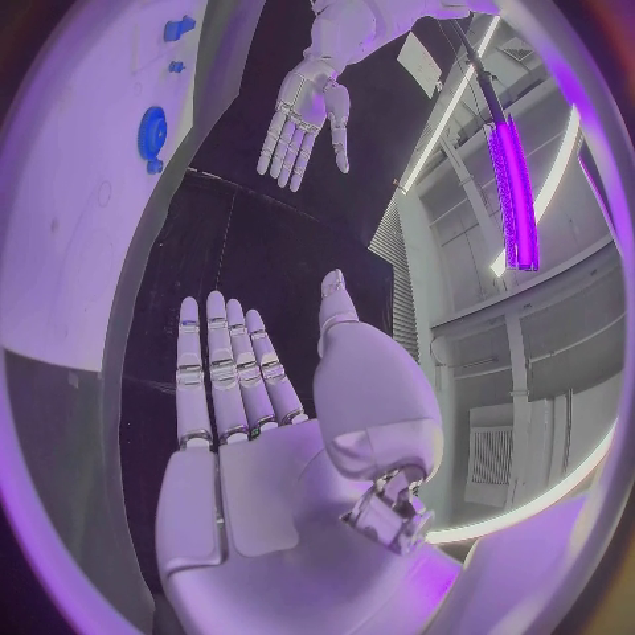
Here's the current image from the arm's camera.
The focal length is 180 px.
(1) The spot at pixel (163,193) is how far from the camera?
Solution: Estimated at 22.6 cm.
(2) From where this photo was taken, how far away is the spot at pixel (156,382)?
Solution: The depth is 55.0 cm.
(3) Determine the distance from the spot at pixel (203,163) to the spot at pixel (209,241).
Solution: Close to 35.9 cm.
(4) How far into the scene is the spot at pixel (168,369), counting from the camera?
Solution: Its depth is about 58.2 cm.
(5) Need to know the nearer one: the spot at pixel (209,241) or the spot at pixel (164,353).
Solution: The spot at pixel (164,353), by the look of it.
